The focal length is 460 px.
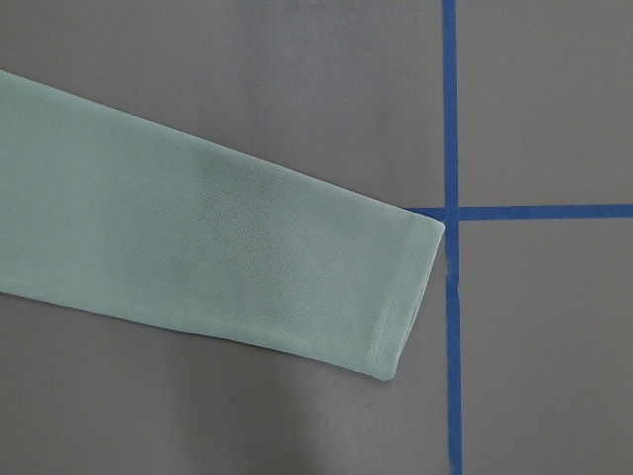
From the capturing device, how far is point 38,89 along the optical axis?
33.9 cm

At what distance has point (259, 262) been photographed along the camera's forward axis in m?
0.339

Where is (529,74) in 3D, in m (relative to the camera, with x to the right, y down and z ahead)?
(0.158, -0.120, 0.341)

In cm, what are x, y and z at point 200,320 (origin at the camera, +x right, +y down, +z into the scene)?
(-8.7, 6.2, 33.8)

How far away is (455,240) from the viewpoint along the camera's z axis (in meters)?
0.340

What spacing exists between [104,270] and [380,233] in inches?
8.11

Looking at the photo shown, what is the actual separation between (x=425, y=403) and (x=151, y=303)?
0.216m

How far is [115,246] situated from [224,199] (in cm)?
8.8

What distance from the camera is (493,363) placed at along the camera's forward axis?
34.1cm

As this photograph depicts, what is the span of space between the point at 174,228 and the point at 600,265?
1.047 feet

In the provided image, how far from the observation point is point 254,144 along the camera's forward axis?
0.339 meters

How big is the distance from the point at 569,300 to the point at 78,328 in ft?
1.199

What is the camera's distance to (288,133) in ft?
1.114

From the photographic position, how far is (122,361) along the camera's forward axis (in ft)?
1.111

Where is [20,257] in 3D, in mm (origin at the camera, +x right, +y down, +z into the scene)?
(-220, 16, 338)

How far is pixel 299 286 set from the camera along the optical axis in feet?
1.113

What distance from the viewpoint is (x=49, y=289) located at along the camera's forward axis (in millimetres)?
337
